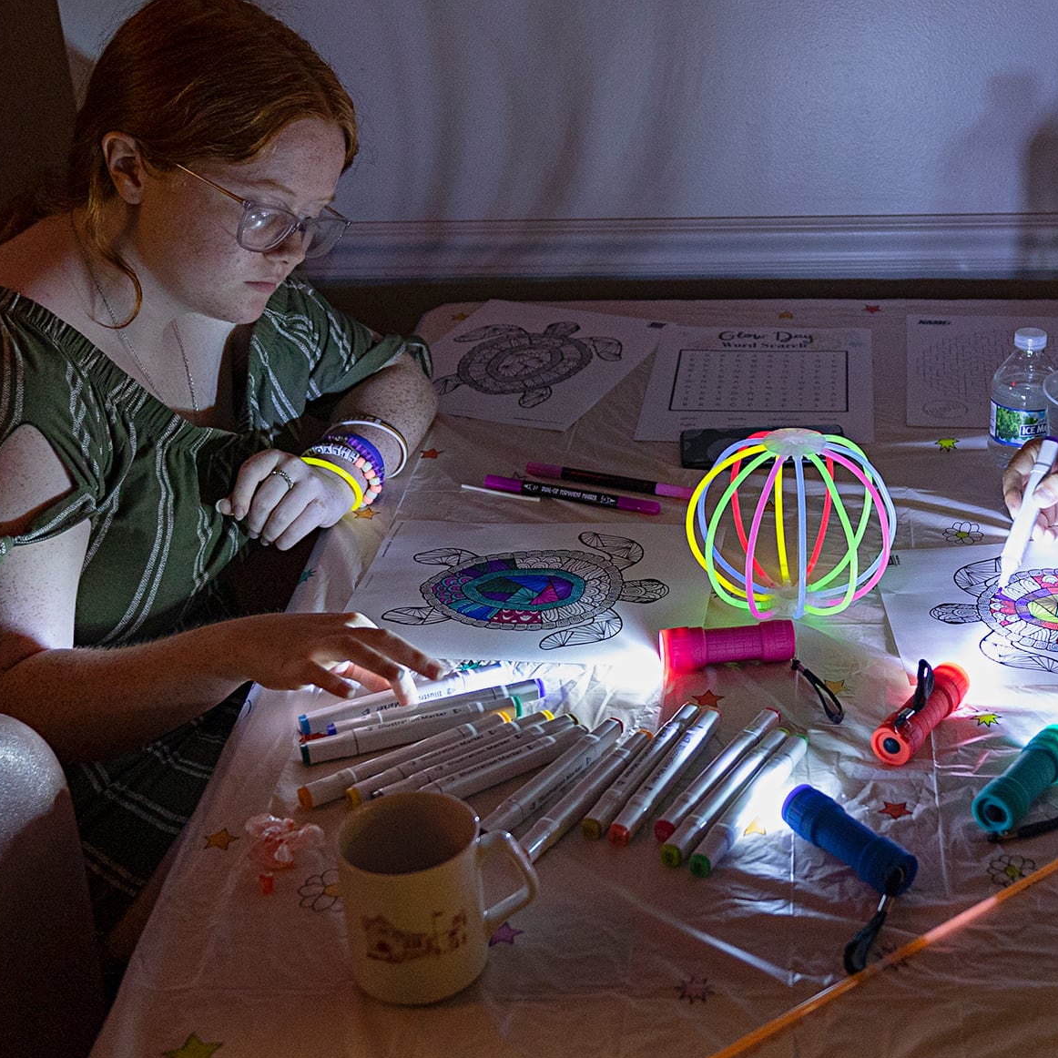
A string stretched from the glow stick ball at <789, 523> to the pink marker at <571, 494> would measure 160 mm.
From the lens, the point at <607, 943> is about 919 mm away.
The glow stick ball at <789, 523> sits 1331 mm from the camera.
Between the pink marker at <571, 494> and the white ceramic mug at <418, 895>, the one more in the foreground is the white ceramic mug.
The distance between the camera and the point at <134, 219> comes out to 1196 mm.
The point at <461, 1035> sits 863 mm from the camera.
